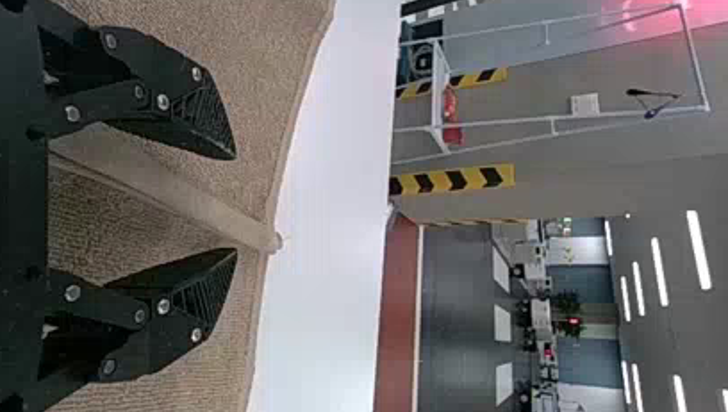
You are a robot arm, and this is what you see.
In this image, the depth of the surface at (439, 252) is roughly 145.5 inches.
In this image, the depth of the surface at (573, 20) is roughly 81.3 inches.
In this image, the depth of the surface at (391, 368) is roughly 101.1 inches.
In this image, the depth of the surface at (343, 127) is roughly 15.1 inches.
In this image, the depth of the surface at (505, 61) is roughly 87.8 inches.
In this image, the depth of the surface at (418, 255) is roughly 124.5 inches.
